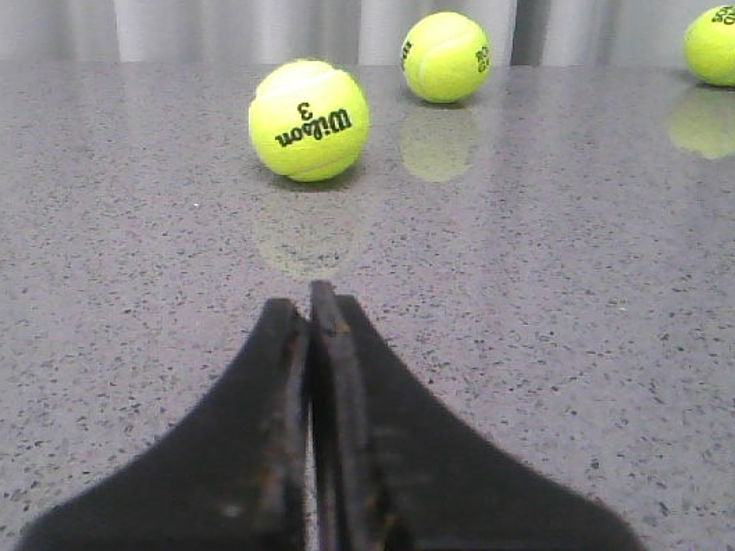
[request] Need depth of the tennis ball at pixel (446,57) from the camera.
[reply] 466 mm
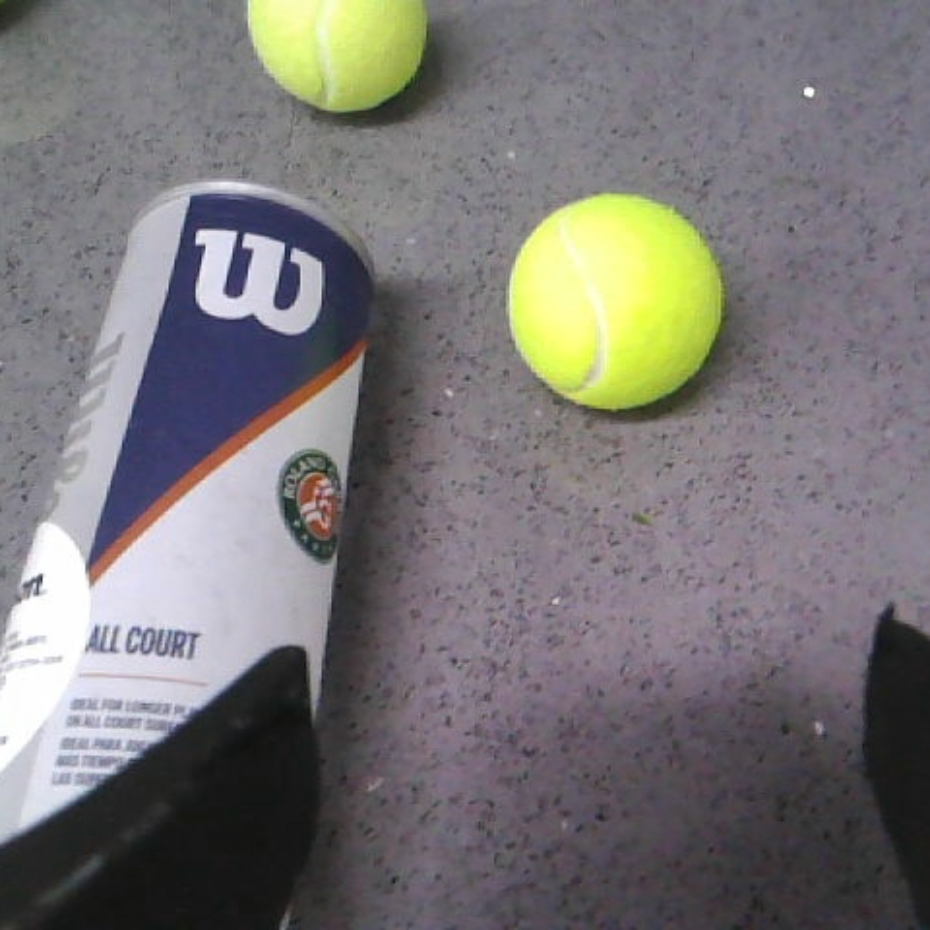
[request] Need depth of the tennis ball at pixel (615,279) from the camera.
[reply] 265 mm
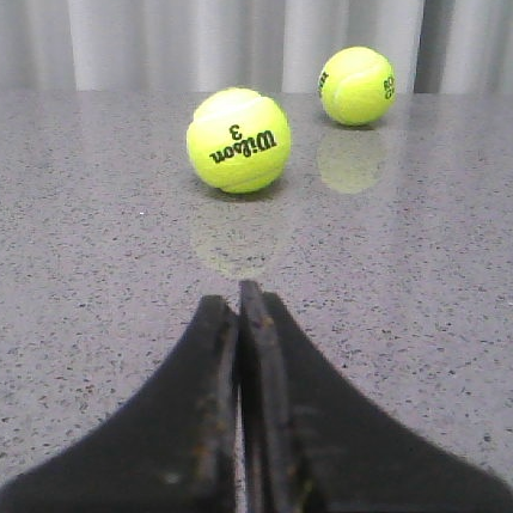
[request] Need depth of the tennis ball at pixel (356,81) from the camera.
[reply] 466 mm
